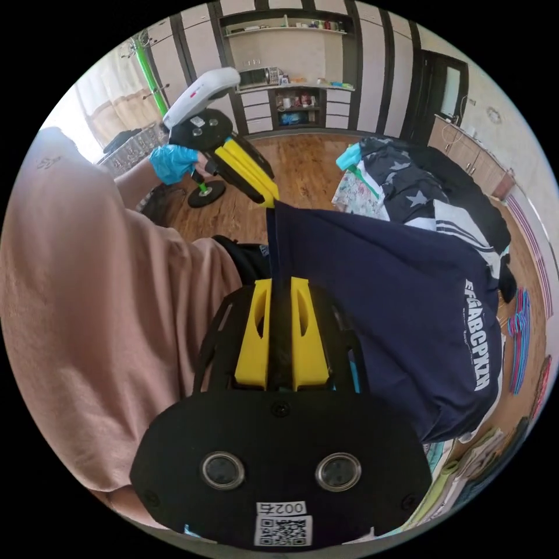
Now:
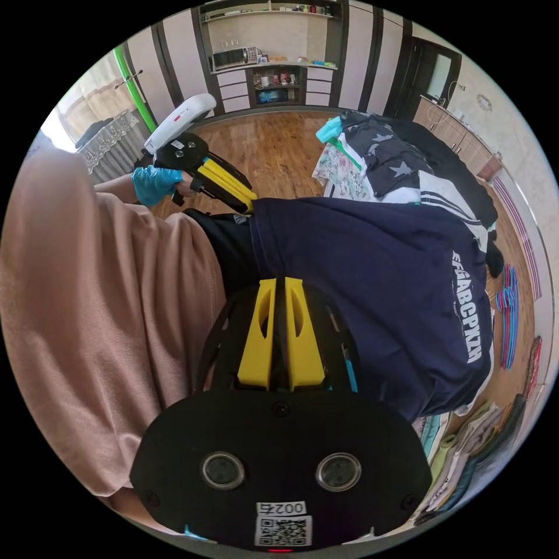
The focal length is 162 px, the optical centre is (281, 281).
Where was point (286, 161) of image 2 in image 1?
[306, 184]
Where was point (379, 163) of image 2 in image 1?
[396, 193]
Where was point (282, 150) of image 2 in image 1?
[303, 173]
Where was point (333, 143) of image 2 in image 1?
[353, 170]
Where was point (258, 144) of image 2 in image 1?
[280, 166]
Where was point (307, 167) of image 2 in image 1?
[327, 192]
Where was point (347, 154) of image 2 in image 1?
[365, 182]
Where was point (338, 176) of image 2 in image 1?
[356, 202]
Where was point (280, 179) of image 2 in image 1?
[301, 202]
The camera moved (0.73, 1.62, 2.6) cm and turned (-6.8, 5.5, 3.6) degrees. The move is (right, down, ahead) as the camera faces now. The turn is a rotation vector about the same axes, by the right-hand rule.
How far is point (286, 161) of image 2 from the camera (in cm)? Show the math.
Same point in image 1: (306, 184)
Lens distortion: too large to triangulate
Estimated depth ≈ 147.4 cm
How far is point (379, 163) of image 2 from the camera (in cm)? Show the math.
Same point in image 1: (396, 193)
Lens distortion: too large to triangulate
Estimated depth ≈ 44.7 cm
